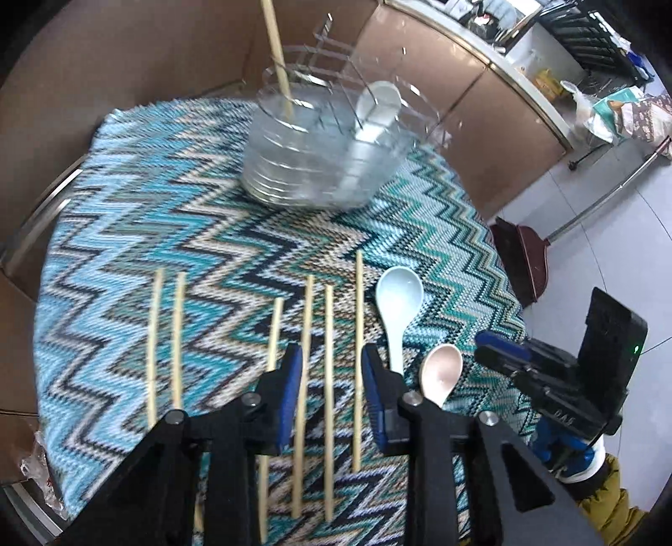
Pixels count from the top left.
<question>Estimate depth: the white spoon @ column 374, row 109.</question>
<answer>16.1 cm</answer>
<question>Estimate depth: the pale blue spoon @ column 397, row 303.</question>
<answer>22.2 cm</answer>
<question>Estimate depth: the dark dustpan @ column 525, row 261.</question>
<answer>63.8 cm</answer>
